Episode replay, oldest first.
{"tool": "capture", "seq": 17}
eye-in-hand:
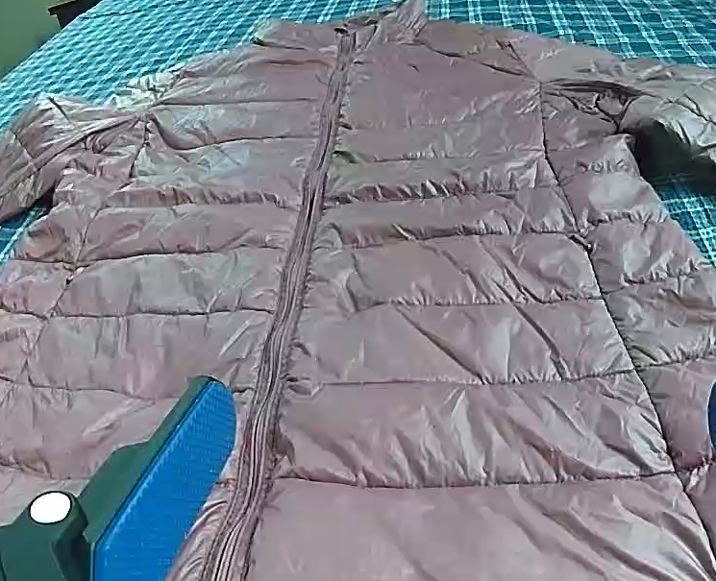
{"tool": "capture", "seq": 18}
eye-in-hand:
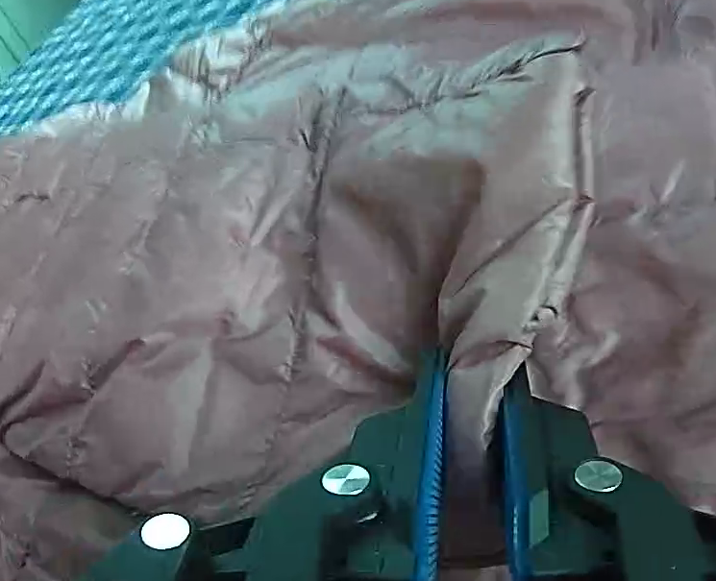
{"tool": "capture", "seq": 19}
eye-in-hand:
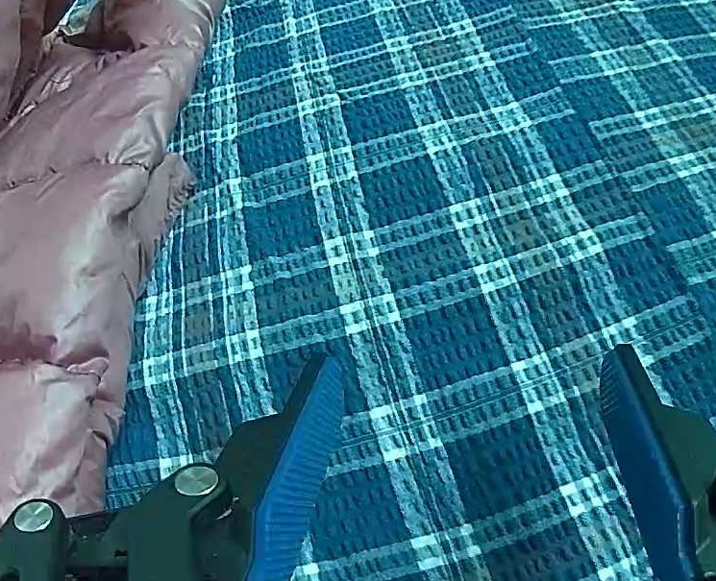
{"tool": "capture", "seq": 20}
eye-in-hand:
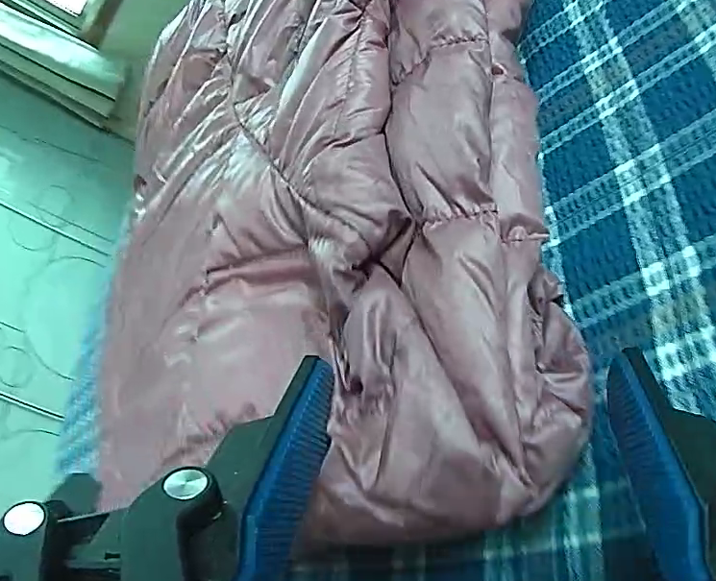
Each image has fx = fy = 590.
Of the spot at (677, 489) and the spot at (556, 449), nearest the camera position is the spot at (677, 489).
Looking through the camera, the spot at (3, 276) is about 201.1 cm away.
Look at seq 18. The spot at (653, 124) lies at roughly 15.3 cm from the camera.
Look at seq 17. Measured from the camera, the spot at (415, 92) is 49.9 cm away.
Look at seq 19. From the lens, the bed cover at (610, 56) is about 19.7 cm away.
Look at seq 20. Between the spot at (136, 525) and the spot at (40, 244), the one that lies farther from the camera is the spot at (40, 244).
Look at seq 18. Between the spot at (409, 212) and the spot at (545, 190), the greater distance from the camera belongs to the spot at (409, 212).
